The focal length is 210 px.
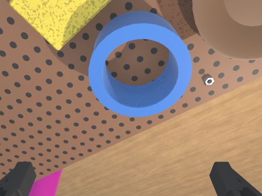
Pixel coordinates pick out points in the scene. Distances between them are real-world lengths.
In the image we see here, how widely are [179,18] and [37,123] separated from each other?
23.6 centimetres

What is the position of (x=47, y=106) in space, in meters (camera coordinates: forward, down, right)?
(0.282, 0.012, -0.116)

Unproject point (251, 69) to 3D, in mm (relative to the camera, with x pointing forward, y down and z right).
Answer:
(266, -35, 148)

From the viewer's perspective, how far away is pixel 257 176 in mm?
1501

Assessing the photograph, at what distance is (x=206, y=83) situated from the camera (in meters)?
0.268

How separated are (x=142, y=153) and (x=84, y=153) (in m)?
1.022

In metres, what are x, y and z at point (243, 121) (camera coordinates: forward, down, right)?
(1.196, 0.134, 0.634)

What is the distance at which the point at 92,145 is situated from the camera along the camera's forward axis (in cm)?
32.8

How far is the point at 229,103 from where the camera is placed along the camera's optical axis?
3.676 feet

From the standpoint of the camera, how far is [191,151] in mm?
1323

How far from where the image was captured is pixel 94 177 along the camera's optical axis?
1.434 m

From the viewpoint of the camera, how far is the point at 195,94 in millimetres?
283

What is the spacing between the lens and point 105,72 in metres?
0.241

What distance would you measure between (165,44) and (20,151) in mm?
290

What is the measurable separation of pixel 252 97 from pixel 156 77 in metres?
1.030

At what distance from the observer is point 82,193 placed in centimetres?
154.3
